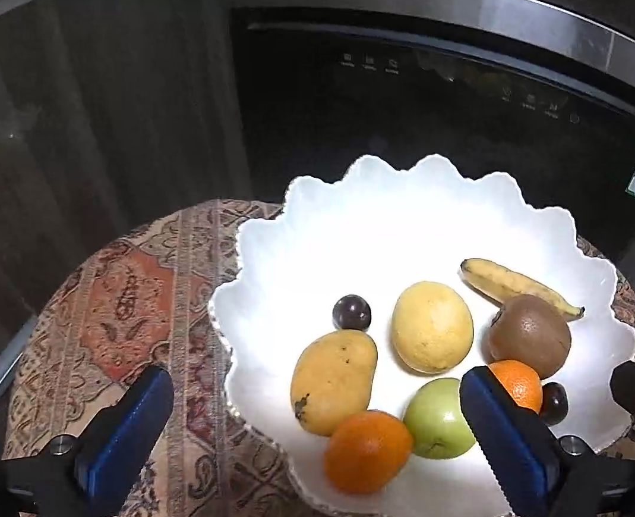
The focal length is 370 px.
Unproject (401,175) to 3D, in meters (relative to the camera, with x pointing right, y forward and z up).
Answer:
(0.072, 0.300, 0.071)

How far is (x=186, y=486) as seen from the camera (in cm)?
18.8

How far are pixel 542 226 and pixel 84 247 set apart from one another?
49.0cm

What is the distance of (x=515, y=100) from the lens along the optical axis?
33.1 cm

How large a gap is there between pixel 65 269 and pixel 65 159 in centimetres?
13.2

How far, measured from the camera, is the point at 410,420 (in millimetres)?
182

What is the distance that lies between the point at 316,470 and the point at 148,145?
437 mm

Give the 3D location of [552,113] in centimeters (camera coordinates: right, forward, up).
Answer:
(25.7, 31.7, 16.0)

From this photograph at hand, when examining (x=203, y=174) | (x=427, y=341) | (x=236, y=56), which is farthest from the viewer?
(x=203, y=174)

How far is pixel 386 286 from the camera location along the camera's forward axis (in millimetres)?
282

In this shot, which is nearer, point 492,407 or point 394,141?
point 492,407

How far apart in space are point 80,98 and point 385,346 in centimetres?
39.2

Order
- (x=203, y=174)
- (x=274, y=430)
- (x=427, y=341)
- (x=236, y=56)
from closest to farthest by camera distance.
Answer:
1. (x=274, y=430)
2. (x=427, y=341)
3. (x=236, y=56)
4. (x=203, y=174)

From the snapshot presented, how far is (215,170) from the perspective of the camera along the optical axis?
22.94 inches

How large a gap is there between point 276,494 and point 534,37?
448 mm

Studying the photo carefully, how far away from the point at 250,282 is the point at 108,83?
0.31m

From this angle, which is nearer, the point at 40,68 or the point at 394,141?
the point at 40,68

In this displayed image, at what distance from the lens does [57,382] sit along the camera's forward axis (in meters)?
0.23

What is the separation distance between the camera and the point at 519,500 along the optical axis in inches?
2.49

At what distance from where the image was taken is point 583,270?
0.23 metres

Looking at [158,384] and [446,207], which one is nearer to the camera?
[158,384]

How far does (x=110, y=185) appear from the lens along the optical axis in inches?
15.57

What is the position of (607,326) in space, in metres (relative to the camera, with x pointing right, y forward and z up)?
(0.207, 0.197, -0.047)
